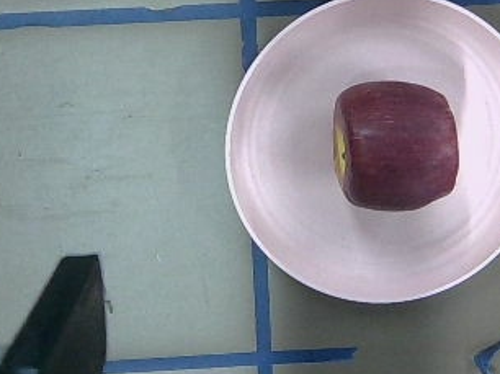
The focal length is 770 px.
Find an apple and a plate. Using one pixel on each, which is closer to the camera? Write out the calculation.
Apple: pixel (396, 141), depth ≈ 41.3 cm
Plate: pixel (355, 253), depth ≈ 49.8 cm
Compare the depths: 41.3 < 49.8
Closer to the camera: apple
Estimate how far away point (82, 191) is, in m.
0.49
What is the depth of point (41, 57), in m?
0.48
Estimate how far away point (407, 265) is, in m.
0.50
